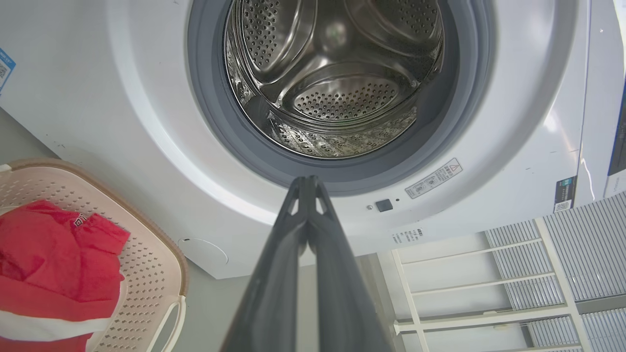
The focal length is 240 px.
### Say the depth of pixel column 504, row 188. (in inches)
Maybe 12.6 inches.

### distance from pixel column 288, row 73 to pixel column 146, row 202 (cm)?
46.9 centimeters

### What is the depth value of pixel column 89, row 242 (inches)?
13.8 inches from the camera.

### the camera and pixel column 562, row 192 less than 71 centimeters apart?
yep

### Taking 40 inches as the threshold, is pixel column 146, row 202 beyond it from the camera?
nope

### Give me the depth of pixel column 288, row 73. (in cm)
66.9 centimeters, roughly.

